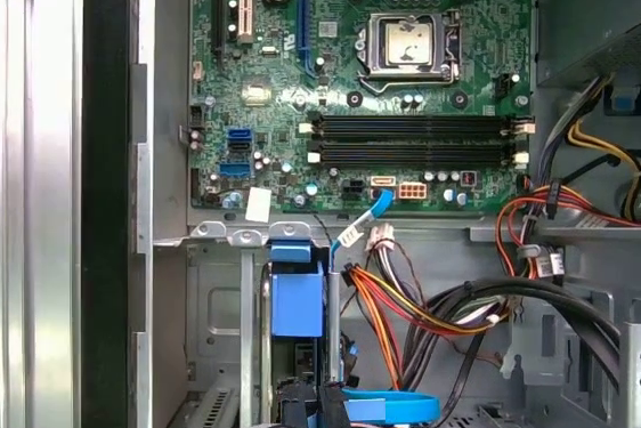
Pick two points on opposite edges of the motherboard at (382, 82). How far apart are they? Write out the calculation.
Real size ≈ 24.9 cm
Edges: (191, 82), (530, 82)
Apparent size = 530 - 191 = 339 px
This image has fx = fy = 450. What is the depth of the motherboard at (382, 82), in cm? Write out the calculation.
Distance = focal length * real size / apparent size = 450 * 24.9 / 339 = 33.1 cm
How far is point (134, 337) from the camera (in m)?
0.18
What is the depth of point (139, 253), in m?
0.18
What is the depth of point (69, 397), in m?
0.36
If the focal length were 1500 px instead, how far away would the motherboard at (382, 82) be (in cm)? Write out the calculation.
Distance = focal length * real size / apparent size = 1500 * 24.9 / 339 = 110.2 cm
